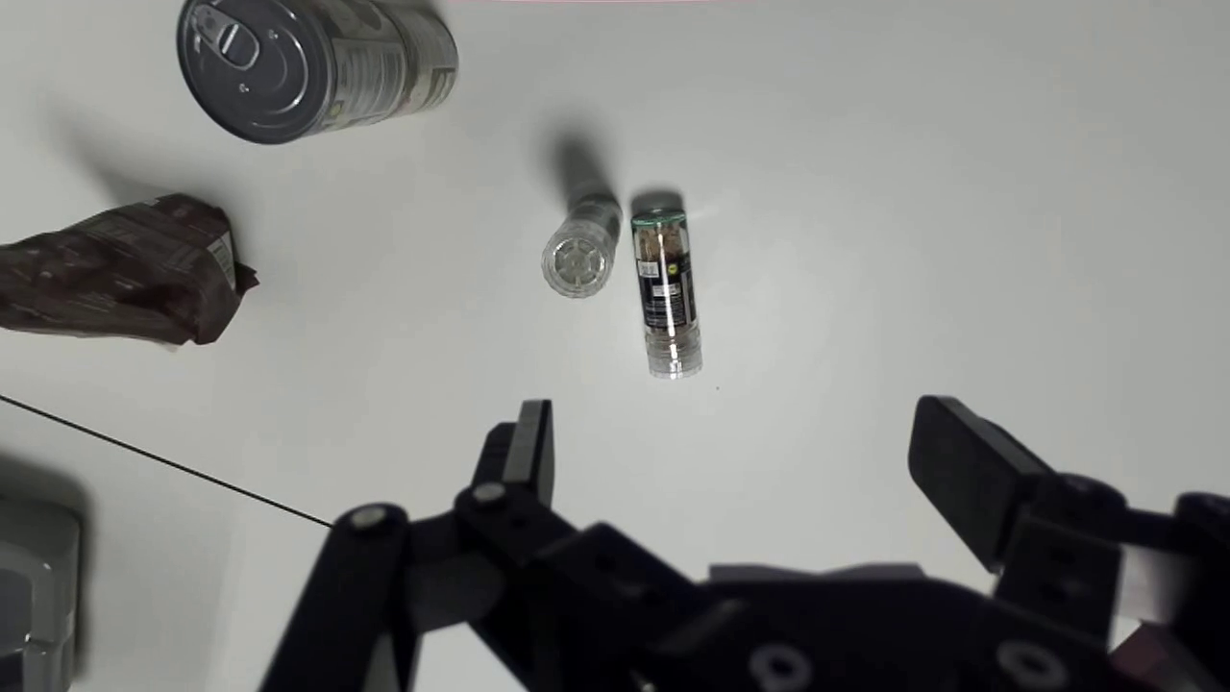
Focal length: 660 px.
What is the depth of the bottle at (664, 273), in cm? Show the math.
True size ≈ 13.7 cm
Opposite edges: (657, 209), (678, 378)
Apparent size = sqrt((678 - 657)^2 + (378 - 209)^2) = 170 px
Depth = focal length * true size / apparent size = 660 * 13.7 / 170 = 53.2 cm
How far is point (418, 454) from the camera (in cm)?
64.0
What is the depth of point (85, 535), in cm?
73.1
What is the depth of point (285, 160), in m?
0.54
